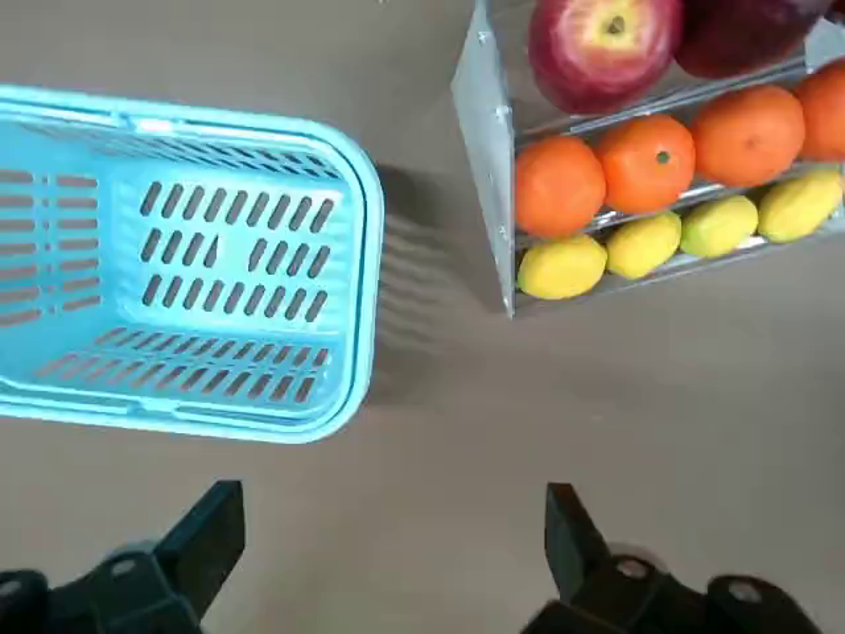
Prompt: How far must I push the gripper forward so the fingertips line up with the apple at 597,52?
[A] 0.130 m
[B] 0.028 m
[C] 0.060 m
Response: [A]

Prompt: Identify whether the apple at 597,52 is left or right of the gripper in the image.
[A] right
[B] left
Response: [A]

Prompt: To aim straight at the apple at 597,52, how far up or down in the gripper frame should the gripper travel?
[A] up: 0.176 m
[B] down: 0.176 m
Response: [A]

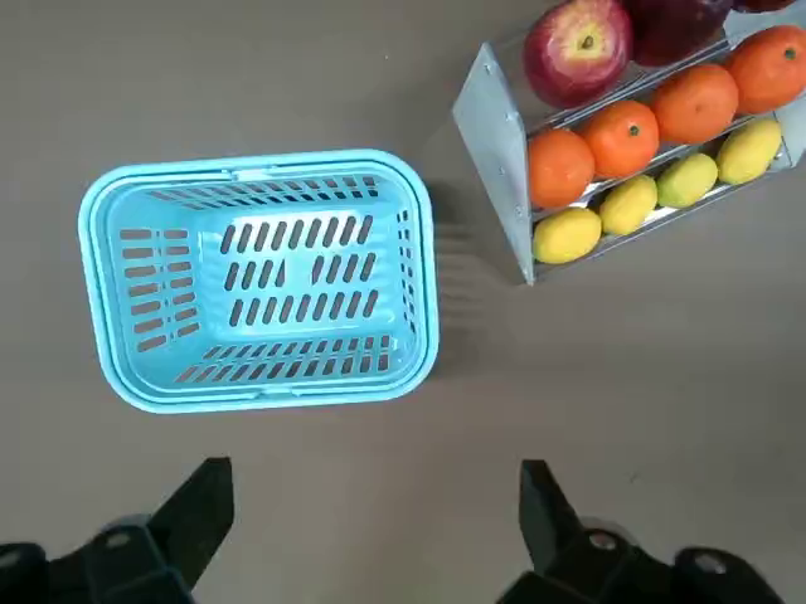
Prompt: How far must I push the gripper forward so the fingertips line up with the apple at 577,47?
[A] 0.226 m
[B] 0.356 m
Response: [A]

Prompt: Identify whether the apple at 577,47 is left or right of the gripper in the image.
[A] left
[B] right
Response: [B]

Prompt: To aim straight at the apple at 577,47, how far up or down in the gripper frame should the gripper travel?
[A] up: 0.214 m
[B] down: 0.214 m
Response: [A]

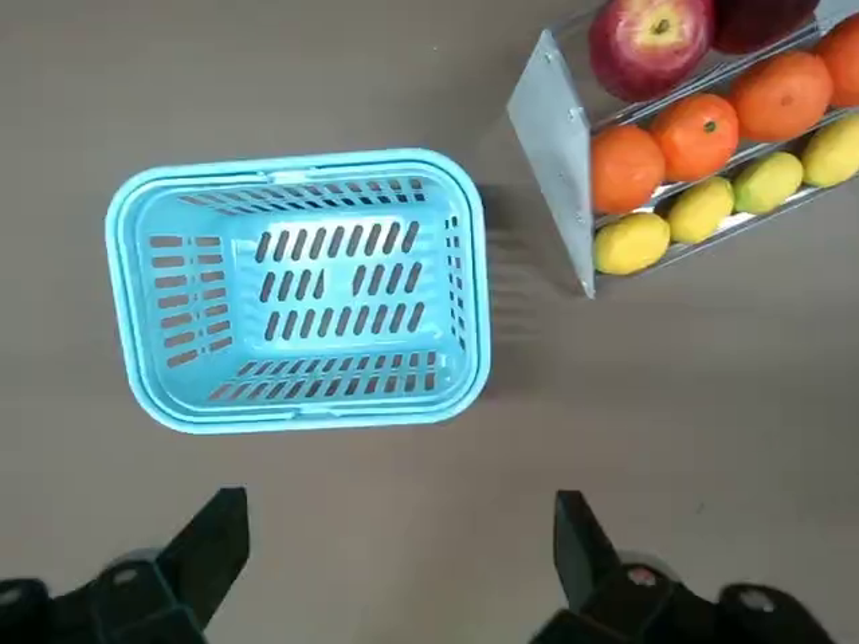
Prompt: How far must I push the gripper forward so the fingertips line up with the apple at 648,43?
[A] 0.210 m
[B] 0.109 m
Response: [A]

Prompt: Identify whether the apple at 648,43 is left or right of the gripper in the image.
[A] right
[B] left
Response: [A]

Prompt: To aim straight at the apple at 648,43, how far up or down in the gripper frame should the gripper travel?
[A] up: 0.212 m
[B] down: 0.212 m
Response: [A]

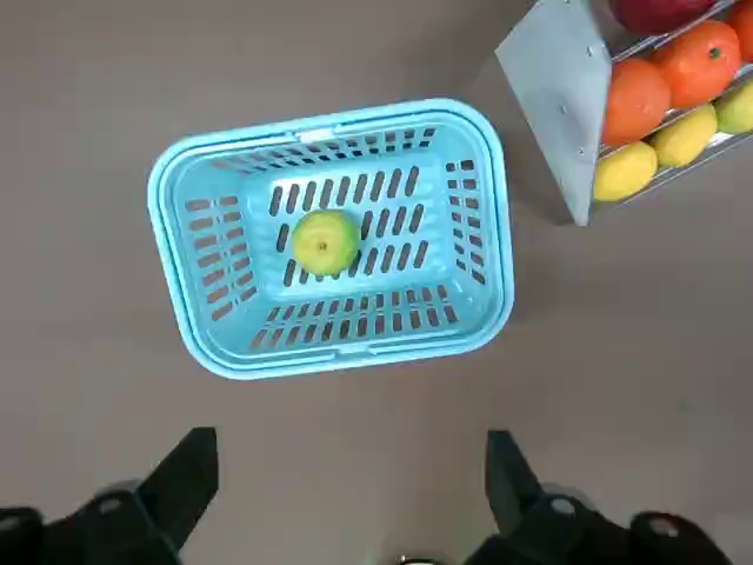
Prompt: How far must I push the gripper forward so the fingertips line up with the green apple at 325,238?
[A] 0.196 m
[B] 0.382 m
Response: [B]

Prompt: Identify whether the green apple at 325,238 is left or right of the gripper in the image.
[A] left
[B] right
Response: [A]

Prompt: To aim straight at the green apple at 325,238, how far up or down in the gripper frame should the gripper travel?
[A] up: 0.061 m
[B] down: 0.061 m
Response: [A]

